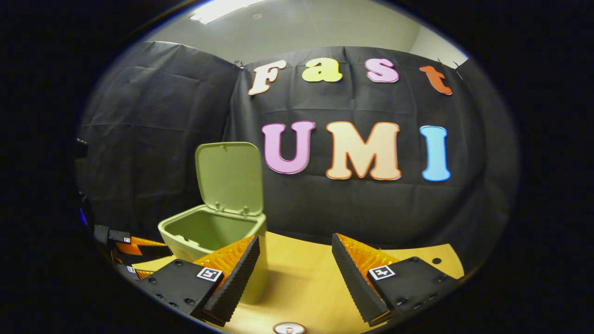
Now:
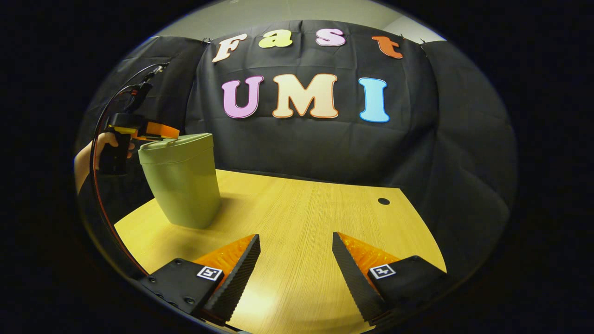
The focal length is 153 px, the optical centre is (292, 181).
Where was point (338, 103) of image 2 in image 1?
[400, 160]
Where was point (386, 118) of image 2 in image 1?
[447, 175]
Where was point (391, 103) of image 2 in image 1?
[451, 156]
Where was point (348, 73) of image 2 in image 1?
[409, 121]
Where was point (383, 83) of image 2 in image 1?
[444, 132]
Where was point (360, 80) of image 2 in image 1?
[422, 129]
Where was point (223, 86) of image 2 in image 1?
[264, 129]
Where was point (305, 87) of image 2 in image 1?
[365, 140]
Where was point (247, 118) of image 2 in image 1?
[294, 175]
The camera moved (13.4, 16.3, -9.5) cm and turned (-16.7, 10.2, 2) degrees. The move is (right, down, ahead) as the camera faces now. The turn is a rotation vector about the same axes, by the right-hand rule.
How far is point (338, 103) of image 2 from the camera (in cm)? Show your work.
Same point in image 1: (400, 160)
Lens distortion: too large to triangulate
Depth by eye ≈ 62.3 cm
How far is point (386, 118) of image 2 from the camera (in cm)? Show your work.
Same point in image 1: (447, 175)
Lens distortion: too large to triangulate
Depth by eye ≈ 58.7 cm
